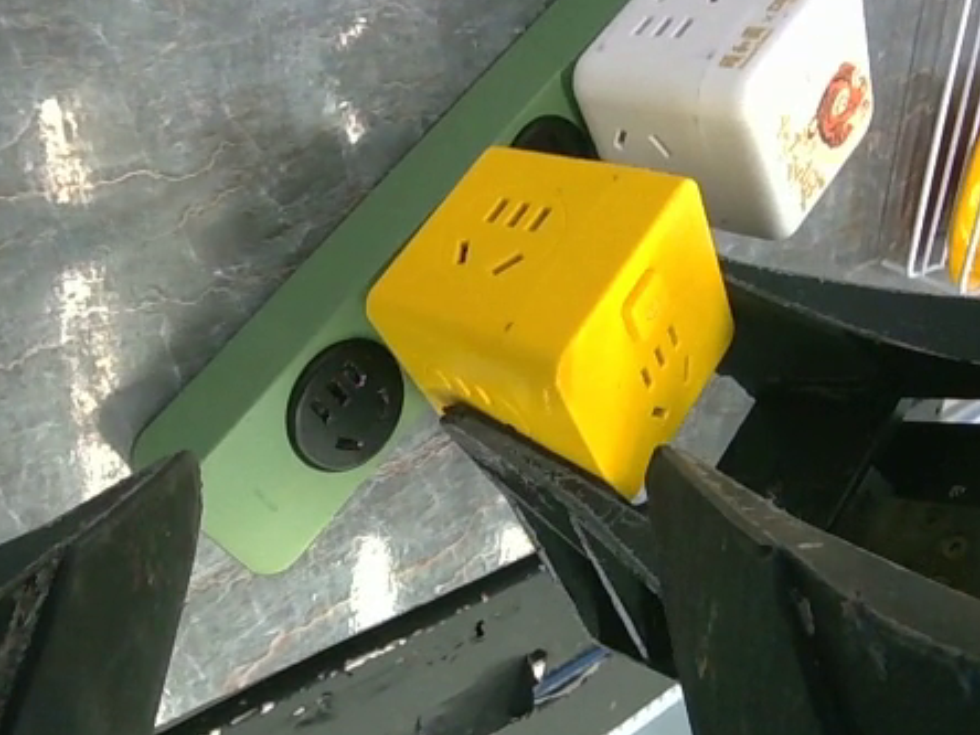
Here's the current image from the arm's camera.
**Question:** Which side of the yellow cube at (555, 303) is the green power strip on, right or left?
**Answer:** left

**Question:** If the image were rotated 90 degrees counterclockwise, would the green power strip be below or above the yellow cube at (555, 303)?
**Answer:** below

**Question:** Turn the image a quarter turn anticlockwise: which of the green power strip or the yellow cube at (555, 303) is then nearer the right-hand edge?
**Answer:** the green power strip

